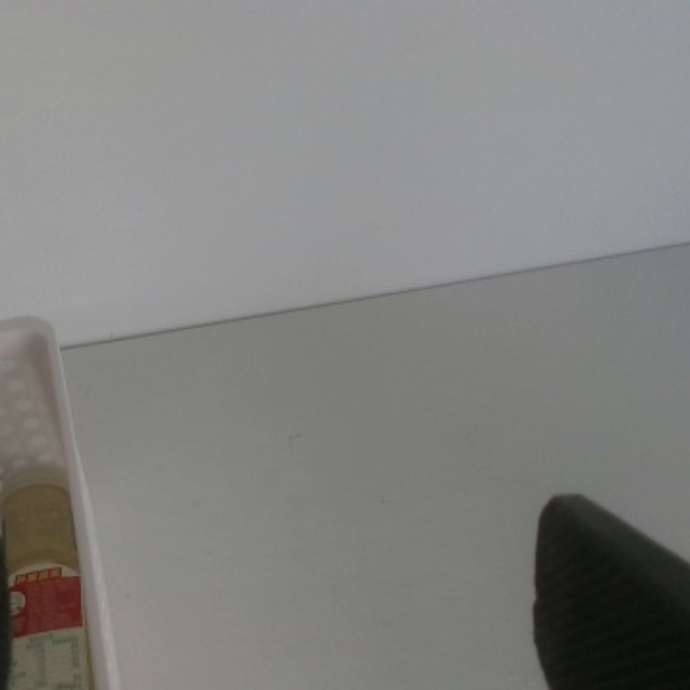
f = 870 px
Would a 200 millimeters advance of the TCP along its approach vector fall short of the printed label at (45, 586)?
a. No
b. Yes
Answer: b.
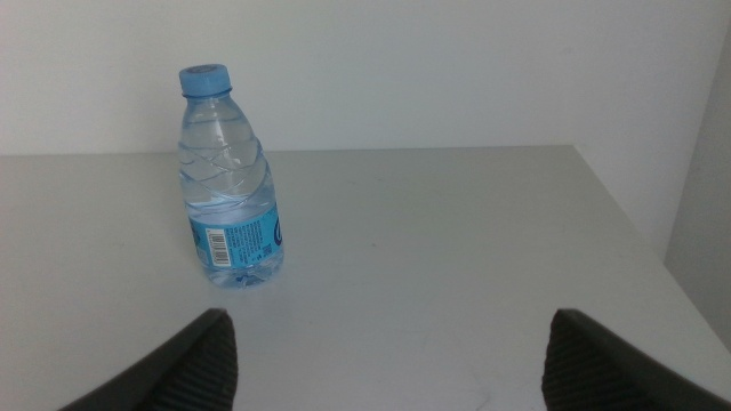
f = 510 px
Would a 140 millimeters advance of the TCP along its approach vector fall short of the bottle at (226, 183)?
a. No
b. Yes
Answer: b.
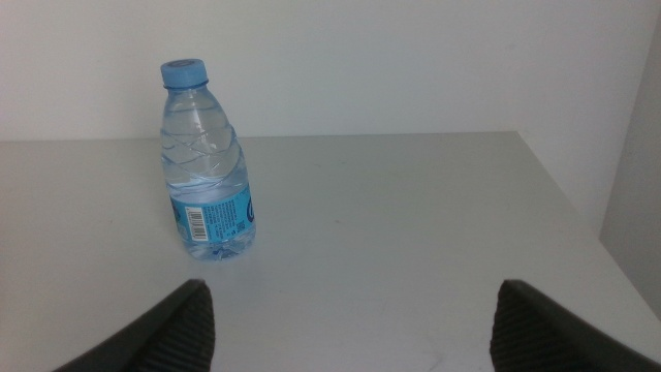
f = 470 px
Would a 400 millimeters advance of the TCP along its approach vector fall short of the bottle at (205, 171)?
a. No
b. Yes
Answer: a.
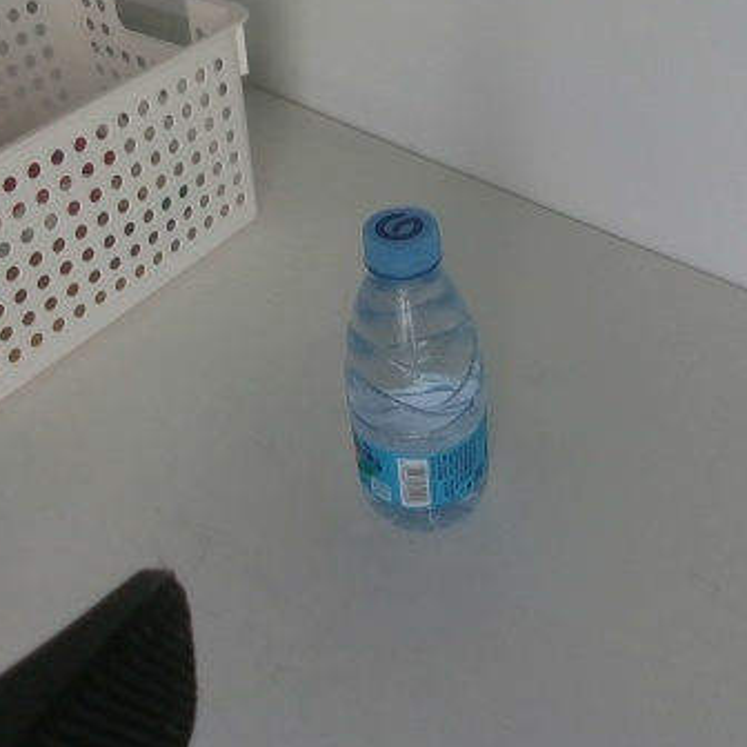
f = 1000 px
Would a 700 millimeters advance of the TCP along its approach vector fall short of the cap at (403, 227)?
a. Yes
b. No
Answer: b.
